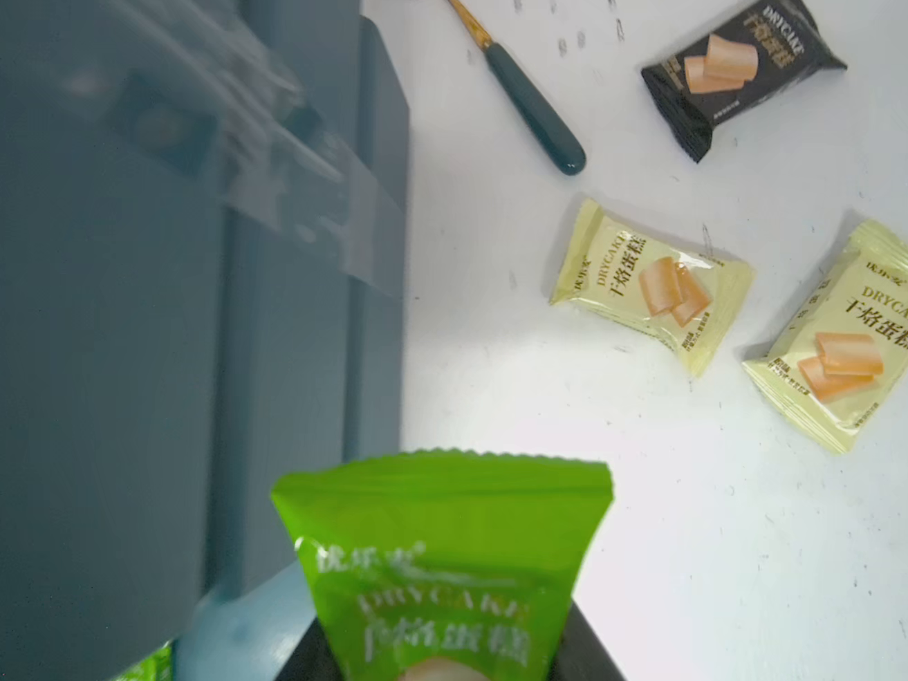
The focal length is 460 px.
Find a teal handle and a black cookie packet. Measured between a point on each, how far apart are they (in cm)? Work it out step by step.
Teal handle: pixel (545, 124), depth ≈ 25.2 cm
Black cookie packet: pixel (762, 52), depth ≈ 23.7 cm
Difference in the image plane ≈ 10.9 cm
Depth difference = 25.2 - 23.7 = 1.5 cm
Distance = √(difference in the image plane² + depth difference²) = √(10.9² + 1.5²) = 11.0 cm
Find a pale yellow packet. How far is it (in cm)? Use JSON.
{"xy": [674, 294], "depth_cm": 22.6}
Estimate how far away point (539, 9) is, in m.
0.272
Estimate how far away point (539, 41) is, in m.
0.270
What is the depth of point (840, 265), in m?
0.221
